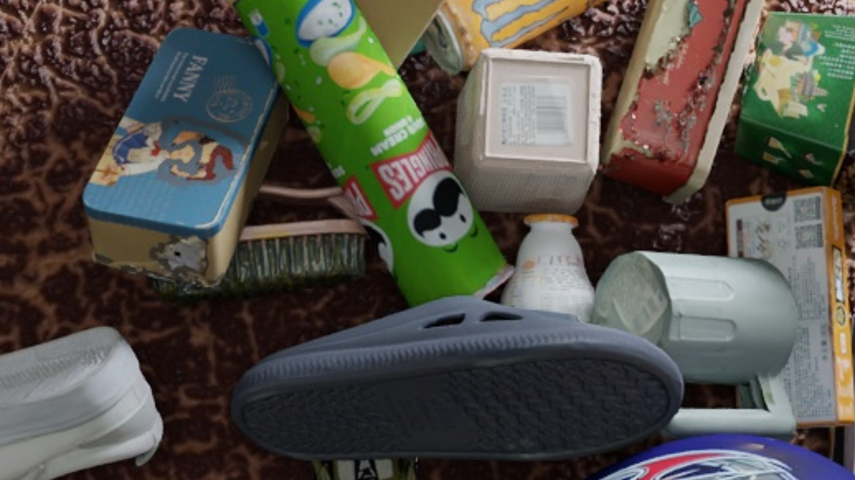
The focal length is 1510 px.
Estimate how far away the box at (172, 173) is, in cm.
94.5
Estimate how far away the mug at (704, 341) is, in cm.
94.3
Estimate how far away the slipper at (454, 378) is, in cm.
89.5
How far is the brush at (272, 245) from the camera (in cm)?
96.8
